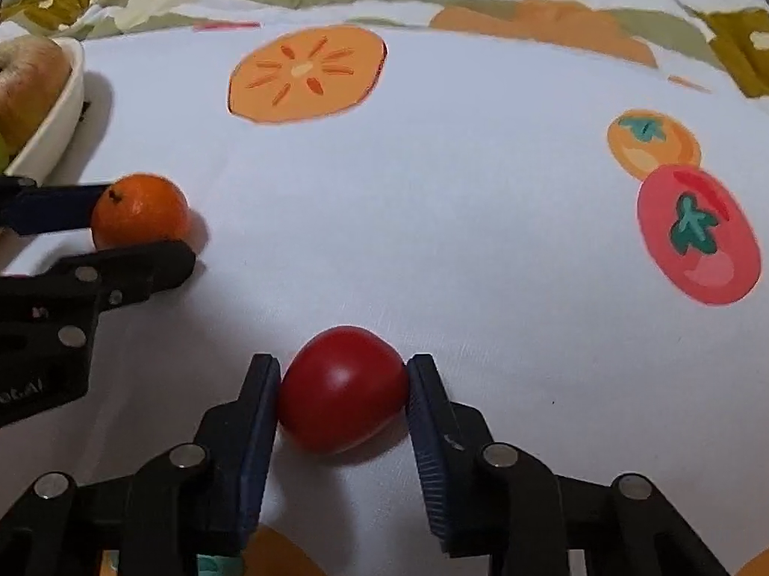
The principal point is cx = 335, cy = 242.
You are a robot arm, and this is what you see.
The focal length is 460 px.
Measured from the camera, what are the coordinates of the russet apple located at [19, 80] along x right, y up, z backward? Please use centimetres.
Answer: (-16.9, 9.2, -18.9)
